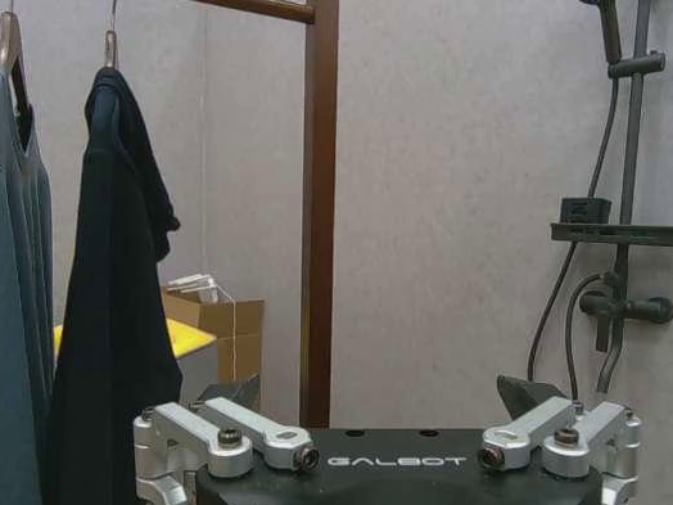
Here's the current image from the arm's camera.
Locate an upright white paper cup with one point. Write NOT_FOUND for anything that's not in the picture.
NOT_FOUND
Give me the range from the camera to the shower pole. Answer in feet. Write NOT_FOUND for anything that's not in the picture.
3.5 feet.
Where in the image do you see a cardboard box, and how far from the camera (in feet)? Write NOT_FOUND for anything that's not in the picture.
224,319, 7.0 feet
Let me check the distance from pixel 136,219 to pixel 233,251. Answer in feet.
6.2 feet.
